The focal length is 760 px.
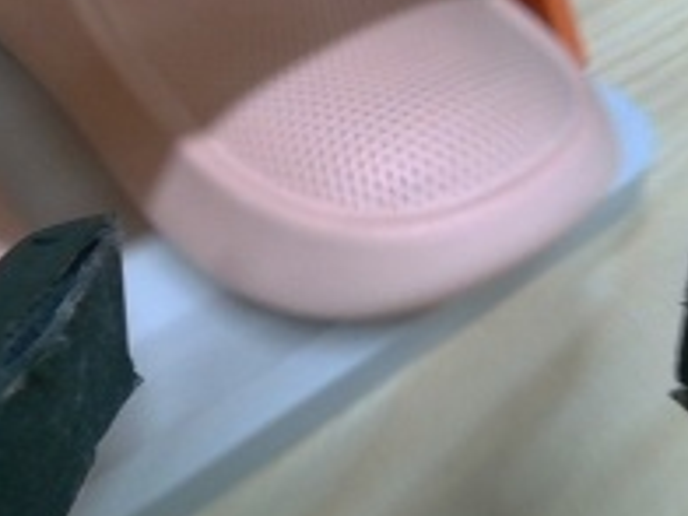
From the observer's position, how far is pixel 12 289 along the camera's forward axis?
0.258ft

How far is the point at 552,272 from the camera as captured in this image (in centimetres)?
16.8

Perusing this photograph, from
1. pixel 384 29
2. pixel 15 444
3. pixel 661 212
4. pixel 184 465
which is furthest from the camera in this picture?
pixel 661 212

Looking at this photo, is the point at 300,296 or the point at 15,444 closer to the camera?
the point at 15,444

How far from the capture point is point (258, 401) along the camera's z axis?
0.449 feet

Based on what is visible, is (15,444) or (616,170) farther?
(616,170)

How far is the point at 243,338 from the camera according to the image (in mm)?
146

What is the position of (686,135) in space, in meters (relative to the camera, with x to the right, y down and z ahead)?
(0.089, -0.032, 0.196)

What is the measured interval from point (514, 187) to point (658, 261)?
5.4 cm

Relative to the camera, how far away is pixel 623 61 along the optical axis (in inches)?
8.54

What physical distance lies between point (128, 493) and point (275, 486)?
2.6 centimetres

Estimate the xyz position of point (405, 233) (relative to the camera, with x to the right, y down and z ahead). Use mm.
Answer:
(10, -4, 131)

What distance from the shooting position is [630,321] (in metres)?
0.16

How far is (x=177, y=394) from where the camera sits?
0.14 m

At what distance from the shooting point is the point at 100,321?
0.09 metres

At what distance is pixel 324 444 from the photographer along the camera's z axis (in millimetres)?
143

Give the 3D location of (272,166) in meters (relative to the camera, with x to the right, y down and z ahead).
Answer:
(-0.013, -0.016, 0.135)

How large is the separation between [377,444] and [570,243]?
0.216ft

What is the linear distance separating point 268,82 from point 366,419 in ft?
0.22

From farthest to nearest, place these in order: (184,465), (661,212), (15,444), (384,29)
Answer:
(661,212), (384,29), (184,465), (15,444)

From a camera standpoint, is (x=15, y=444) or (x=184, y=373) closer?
(x=15, y=444)

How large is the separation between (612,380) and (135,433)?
0.09 m
